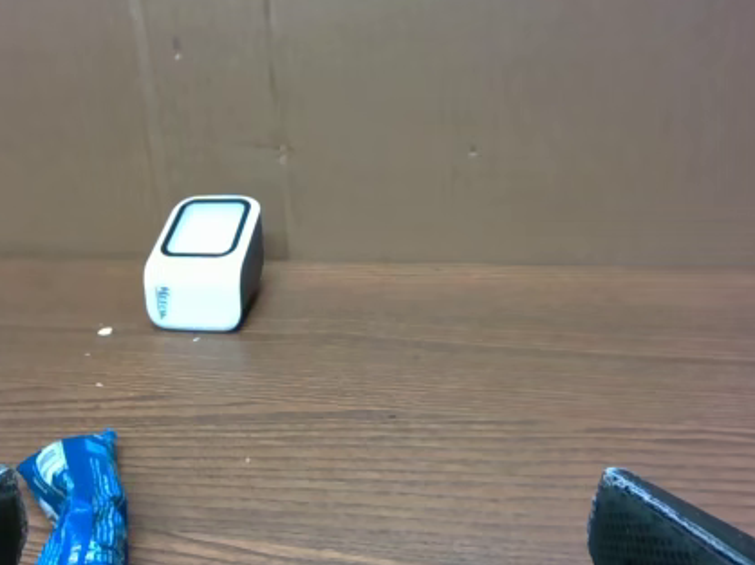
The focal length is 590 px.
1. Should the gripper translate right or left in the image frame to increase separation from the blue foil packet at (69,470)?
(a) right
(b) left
(a) right
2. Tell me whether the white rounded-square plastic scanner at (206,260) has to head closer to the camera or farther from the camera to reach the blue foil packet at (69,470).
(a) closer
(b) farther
(a) closer
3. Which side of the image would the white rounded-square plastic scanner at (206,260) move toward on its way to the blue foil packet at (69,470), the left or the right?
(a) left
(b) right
(a) left
